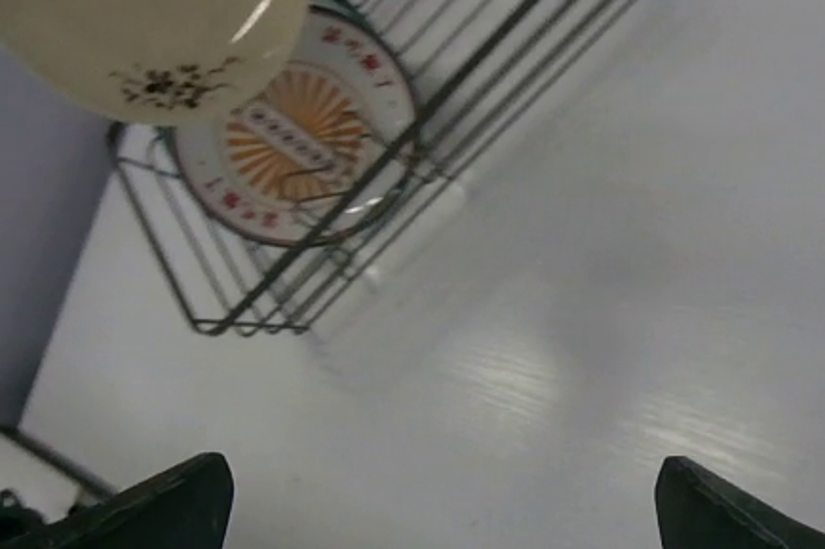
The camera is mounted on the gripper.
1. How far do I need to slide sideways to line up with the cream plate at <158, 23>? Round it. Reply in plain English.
With respect to the gripper tips, the lateral displacement of the cream plate at <158, 23> is 14 centimeters to the left.
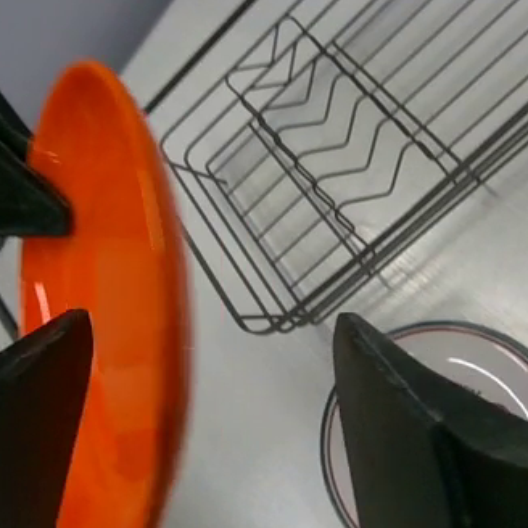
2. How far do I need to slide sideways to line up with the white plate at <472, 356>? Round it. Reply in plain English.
With respect to the gripper tips, the lateral displacement of the white plate at <472, 356> is 17 centimeters to the right.
